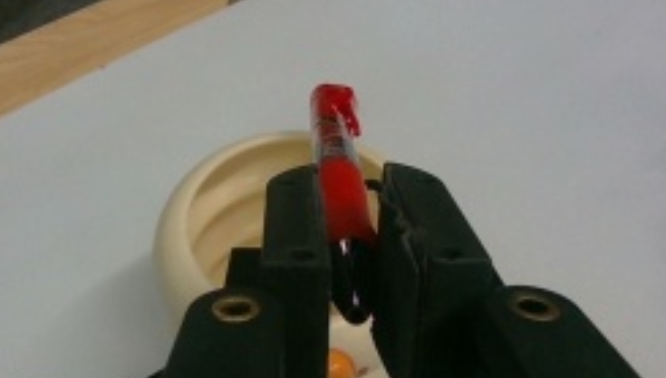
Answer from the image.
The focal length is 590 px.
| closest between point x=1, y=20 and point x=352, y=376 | point x=352, y=376 |
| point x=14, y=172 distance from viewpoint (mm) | 333 |
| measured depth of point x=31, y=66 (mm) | 421 |
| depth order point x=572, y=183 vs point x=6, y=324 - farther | point x=572, y=183 |
